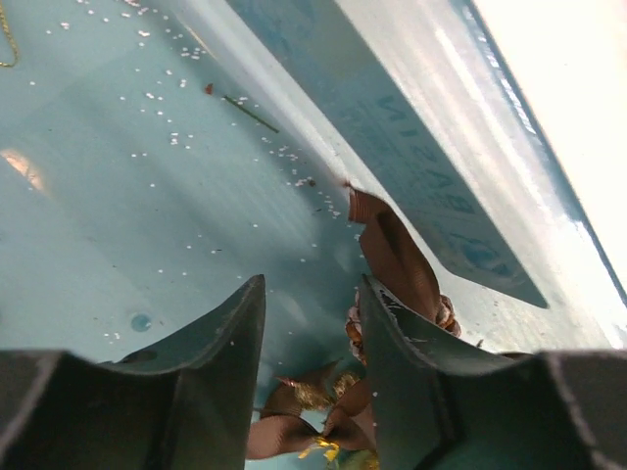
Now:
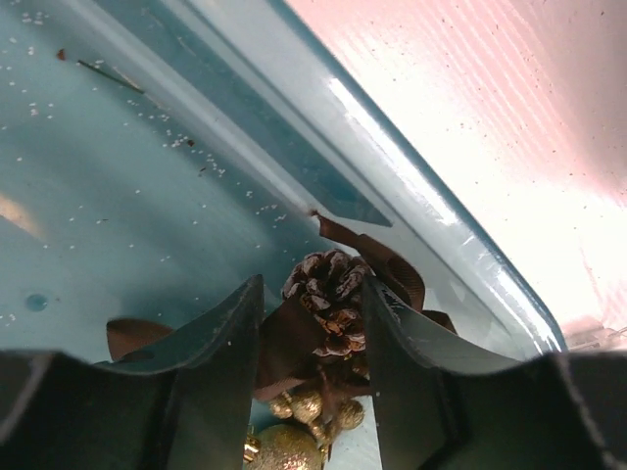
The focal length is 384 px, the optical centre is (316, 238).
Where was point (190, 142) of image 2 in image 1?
[313, 182]
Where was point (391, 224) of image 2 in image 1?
[545, 306]
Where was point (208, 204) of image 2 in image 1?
[318, 243]
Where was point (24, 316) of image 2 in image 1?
[128, 336]
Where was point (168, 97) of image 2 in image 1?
[300, 138]
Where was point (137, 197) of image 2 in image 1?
[253, 230]
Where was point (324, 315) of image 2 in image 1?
hidden
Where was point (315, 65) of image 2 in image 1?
[539, 165]
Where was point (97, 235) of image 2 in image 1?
[209, 264]
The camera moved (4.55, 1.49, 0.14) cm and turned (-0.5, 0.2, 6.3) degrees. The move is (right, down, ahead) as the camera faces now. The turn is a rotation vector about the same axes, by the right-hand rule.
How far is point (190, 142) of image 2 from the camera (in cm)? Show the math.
Match in image 1: (313, 182)
Lens distortion: small
Without the rotation = (313, 182) rotated by (0.5, -0.2, -6.3) degrees = (305, 179)
Disparity in x = 305 − 190 = 115 px
Pixels from centre = 305 − 316 = -11 px
Depth = (focal length × move right − pixels from centre × move ahead) ÷ disparity = (384 × 4.55 − (-11) × 0.14) ÷ 115 = (1747.2 − (-1.54)) ÷ 115 = 1748.74 ÷ 115 = 15.2 cm
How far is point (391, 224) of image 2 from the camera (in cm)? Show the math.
Match in image 1: (545, 306)
Lens distortion: small
Without the rotation = (545, 306) rotated by (0.5, -0.2, -6.3) degrees = (549, 277)
Disparity in x = 549 − 391 = 158 px
Pixels from centre = 549 − 316 = 233 px
Depth = (focal length × move right − pixels from centre × move ahead) ÷ disparity = (384 × 4.55 − 233 × 0.14) ÷ 158 = (1747.2 − 32.62) ÷ 158 = 1714.58 ÷ 158 = 10.9 cm
